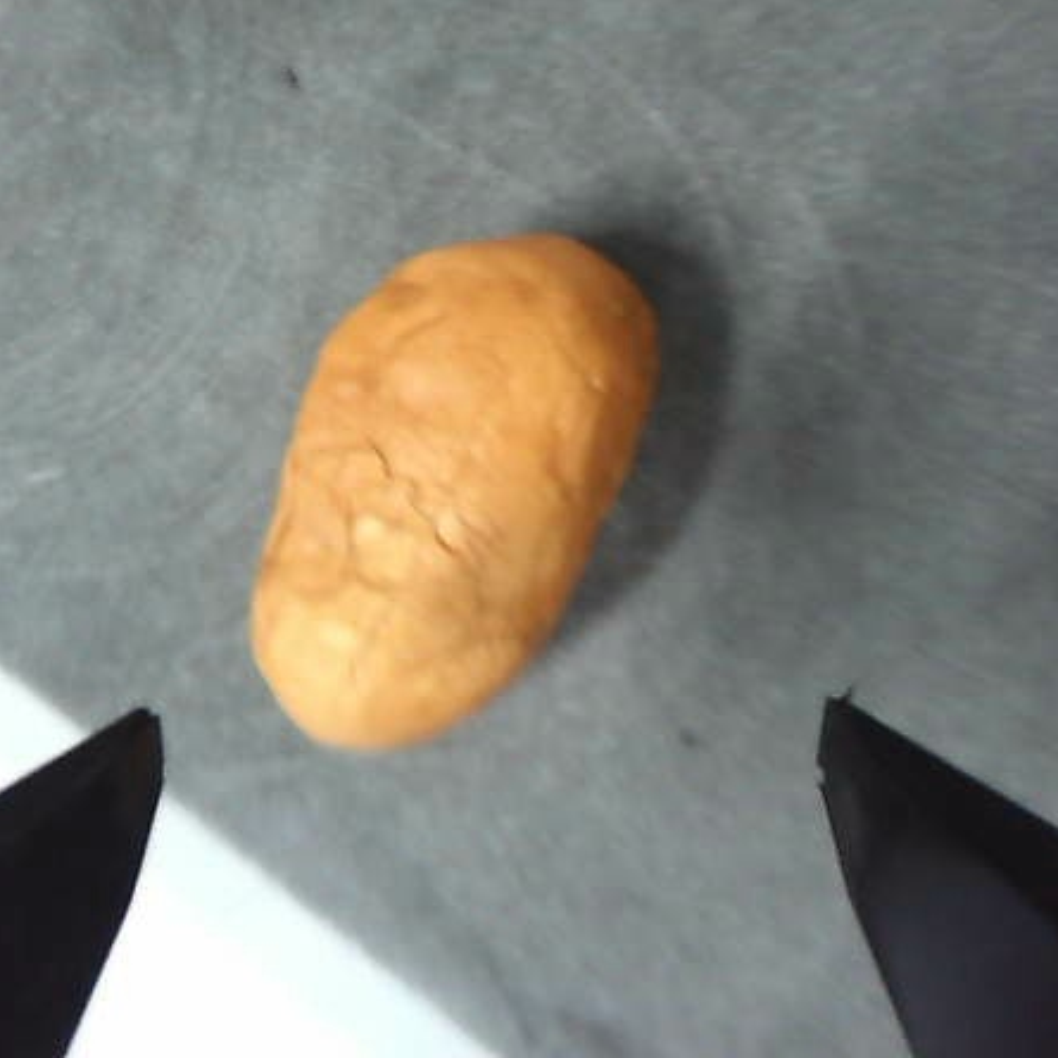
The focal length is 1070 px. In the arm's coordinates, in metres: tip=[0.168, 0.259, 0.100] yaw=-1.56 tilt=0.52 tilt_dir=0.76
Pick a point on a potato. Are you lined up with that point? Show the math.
Potato: pixel (452, 490)
Where the gripper would land: (646, 648)
Offset right in the image ≈ -0.019 m
Offset up in the image ≈ 0.028 m
Image right, in the arm's axes = (cos(yaw), sin(yaw)) = (cos(-1.56), sin(-1.56)) = (0.011, -1.000)
Image up, in the arm's axes = (-sin(yaw), cos(yaw)) = (1.000, 0.011)
Move = offset right × image right + offset up × image up = -0.019 × (0.011, -1.000) + 0.028 × (1.000, 0.011) = (0.028, 0.019) m
Goal = tip + move = (0.168, 0.259) + (0.028, 0.019) = (0.196, 0.278) m
Length of the move = √(0.028² + 0.019²) = 0.034 m
Lined up (within 0.02 m)? 0.034 ≥ 0.02, so no
